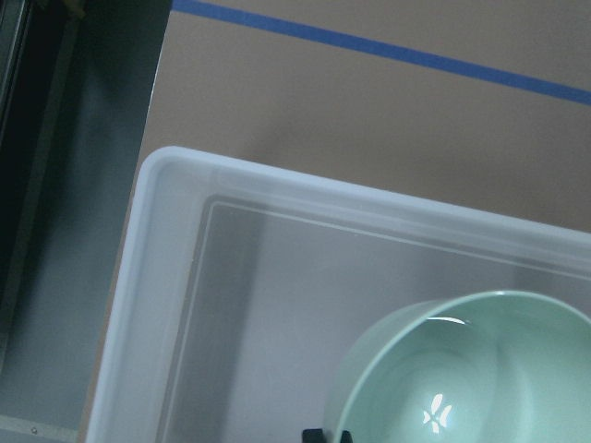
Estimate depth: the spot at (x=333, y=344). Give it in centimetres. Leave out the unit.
28.7

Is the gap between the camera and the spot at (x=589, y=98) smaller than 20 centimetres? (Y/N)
N

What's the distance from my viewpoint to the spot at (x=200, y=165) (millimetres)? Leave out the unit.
194

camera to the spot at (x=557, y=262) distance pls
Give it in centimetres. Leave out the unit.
29.5

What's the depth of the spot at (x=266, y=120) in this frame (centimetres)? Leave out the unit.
29.0

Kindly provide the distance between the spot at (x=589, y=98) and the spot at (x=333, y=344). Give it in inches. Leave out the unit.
9.8

